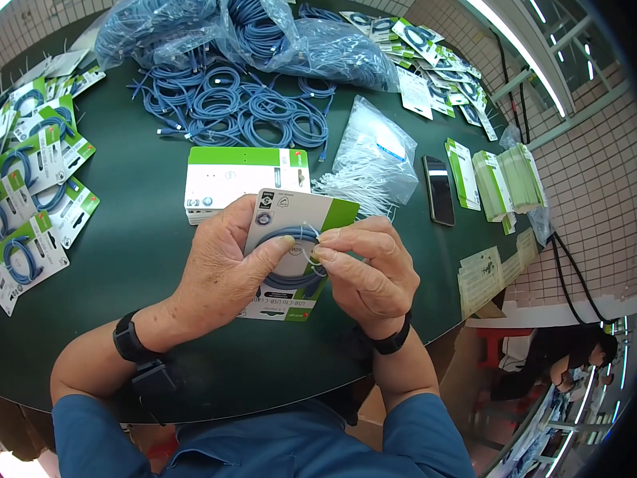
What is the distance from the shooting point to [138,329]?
0.168 meters

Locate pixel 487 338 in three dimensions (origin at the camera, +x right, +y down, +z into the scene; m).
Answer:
(1.309, 0.740, 1.416)

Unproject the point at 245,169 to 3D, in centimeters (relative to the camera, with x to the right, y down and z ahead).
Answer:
(-10.3, -10.0, 33.1)

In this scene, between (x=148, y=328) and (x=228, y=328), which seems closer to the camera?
(x=148, y=328)

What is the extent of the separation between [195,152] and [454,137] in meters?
0.675

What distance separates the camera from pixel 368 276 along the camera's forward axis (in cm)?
18.1

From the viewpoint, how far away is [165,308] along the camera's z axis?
0.178 meters

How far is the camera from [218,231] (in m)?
0.181

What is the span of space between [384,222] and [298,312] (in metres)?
0.170

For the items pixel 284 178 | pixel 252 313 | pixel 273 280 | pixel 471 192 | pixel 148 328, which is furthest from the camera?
pixel 471 192

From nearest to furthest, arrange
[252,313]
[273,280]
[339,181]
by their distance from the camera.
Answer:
[273,280]
[252,313]
[339,181]

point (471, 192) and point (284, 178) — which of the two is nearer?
point (284, 178)

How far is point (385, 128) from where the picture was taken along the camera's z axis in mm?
455

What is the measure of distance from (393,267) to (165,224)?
28.8 centimetres

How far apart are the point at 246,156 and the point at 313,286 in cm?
21.1

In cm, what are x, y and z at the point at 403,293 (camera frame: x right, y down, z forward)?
(7.3, 4.6, 19.6)

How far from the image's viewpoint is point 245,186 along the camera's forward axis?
32.3 centimetres

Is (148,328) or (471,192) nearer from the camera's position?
(148,328)

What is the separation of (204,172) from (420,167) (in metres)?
0.449

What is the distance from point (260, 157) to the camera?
13.46 inches

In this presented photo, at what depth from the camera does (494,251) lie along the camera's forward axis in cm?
55.6

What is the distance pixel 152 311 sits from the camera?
6.96 inches

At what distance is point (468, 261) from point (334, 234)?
464 millimetres
